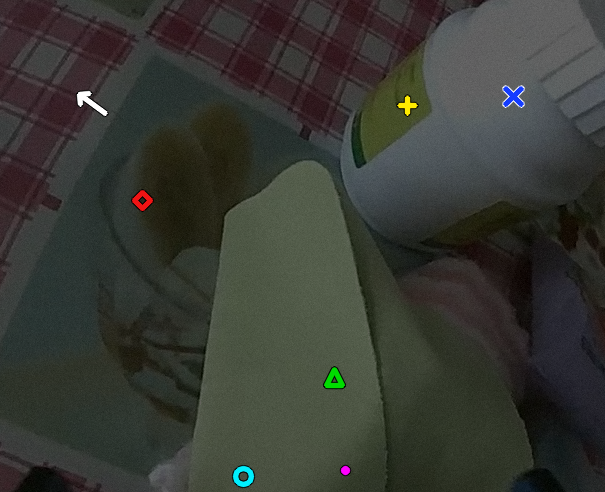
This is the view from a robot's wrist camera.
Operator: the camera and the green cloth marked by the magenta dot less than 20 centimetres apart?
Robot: Yes.
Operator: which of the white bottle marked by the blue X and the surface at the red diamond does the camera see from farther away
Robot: The surface at the red diamond.
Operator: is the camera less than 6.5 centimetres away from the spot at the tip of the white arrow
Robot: No.
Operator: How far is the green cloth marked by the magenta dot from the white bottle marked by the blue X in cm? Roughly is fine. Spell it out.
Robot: Nine centimetres.
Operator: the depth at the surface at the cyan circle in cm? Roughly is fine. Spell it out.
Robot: Eleven centimetres.
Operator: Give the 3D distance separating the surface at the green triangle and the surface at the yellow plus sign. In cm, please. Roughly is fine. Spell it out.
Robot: Seven centimetres.
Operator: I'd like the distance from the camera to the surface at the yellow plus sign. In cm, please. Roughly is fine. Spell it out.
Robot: Fourteen centimetres.
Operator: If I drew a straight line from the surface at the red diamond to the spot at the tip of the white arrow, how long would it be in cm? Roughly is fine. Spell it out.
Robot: Four centimetres.
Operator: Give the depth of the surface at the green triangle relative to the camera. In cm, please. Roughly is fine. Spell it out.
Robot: Eleven centimetres.
